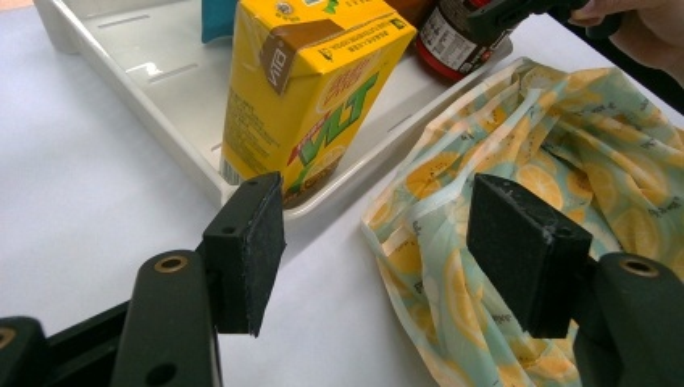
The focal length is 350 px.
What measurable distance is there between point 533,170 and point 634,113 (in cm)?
8.0

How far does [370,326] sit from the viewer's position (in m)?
0.192

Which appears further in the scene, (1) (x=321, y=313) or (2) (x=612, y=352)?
(1) (x=321, y=313)

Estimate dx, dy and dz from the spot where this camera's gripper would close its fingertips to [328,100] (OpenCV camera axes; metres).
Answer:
(-0.015, -0.039, 0.028)

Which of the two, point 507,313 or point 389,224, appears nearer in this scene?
point 507,313

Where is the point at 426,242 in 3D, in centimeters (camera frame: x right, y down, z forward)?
(4.0, 2.3, 16.4)

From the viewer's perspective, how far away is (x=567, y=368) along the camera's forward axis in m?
0.159

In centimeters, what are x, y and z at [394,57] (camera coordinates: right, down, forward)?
(2.4, -6.2, 15.7)

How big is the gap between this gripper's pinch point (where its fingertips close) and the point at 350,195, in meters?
0.119

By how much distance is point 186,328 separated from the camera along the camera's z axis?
0.053m

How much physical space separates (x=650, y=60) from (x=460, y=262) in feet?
0.859

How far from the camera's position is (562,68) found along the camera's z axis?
0.421 metres

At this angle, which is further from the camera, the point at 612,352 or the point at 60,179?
the point at 60,179

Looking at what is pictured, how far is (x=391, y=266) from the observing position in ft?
0.606

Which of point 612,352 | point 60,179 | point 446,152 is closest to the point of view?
point 612,352

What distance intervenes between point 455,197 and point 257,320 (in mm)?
124

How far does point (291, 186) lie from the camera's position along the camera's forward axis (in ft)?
0.602

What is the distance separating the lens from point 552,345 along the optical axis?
0.161 metres

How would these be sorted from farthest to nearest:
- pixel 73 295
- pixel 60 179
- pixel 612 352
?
pixel 60 179 > pixel 73 295 > pixel 612 352

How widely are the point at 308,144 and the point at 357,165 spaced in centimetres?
4.3

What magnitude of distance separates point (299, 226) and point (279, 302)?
0.046 metres

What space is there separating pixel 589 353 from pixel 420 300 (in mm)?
122

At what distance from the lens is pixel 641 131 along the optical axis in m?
0.273

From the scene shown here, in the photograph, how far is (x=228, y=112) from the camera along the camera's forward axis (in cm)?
15.9

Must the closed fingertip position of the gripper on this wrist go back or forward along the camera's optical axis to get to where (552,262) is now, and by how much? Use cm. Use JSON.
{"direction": "back", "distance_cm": 3.9}

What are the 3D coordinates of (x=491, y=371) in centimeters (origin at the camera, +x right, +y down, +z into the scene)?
(6.1, 7.3, 14.2)

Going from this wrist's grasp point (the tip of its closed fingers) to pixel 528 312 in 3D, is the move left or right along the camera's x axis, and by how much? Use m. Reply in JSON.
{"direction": "right", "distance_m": 0.032}
